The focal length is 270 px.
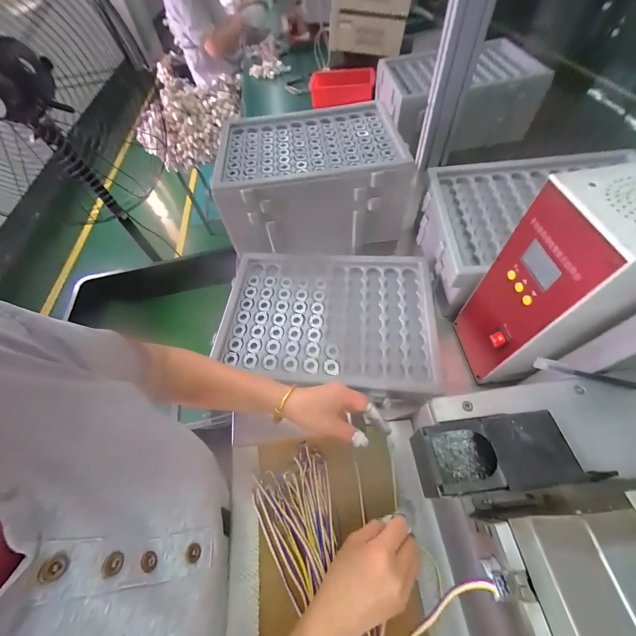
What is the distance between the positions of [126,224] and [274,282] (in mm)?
867

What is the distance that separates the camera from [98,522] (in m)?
0.176

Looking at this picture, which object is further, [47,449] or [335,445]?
[335,445]

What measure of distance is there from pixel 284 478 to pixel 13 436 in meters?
0.286

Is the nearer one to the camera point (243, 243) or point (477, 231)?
point (477, 231)

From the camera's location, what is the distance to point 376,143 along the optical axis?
1.912ft

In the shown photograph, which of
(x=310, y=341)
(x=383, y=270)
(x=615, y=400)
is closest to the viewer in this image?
(x=615, y=400)

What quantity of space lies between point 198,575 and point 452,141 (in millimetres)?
1094

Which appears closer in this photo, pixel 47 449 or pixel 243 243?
pixel 47 449

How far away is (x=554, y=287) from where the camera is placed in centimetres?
28.4

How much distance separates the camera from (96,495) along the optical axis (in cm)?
18.2

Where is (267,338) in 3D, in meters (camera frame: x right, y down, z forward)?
(-0.094, 0.039, 0.502)

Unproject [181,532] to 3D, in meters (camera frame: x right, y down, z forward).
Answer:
(-0.106, 0.168, 0.211)

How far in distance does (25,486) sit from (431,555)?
0.391 metres

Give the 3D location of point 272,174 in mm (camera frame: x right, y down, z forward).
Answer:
(-92, -288, 543)

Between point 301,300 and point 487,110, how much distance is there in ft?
2.683

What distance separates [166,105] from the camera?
124.0cm

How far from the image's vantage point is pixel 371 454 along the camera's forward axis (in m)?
0.385

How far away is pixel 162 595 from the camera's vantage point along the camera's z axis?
0.182 meters

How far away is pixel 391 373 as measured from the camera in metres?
0.445

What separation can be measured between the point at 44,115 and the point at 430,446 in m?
1.153

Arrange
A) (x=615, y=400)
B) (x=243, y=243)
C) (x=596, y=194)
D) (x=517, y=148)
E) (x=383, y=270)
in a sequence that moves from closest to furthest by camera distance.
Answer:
(x=596, y=194) < (x=615, y=400) < (x=383, y=270) < (x=243, y=243) < (x=517, y=148)

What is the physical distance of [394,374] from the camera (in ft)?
1.452
